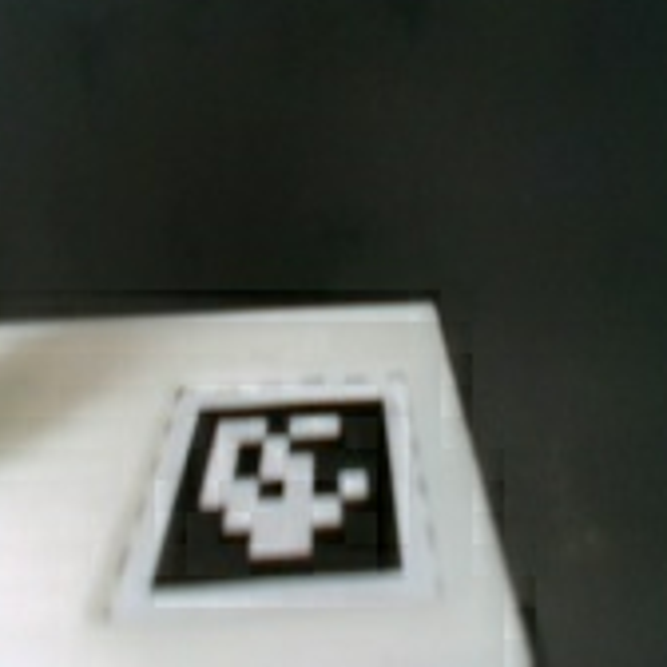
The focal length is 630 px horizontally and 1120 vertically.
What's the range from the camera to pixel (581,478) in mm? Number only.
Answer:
150
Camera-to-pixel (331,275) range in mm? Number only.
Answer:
141
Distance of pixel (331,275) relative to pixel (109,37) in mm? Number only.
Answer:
54
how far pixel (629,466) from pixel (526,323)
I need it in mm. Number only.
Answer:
34
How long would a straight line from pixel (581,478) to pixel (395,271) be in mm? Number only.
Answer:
54
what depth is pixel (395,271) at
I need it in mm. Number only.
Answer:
141
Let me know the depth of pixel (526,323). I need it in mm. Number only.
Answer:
143
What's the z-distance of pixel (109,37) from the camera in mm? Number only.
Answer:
132
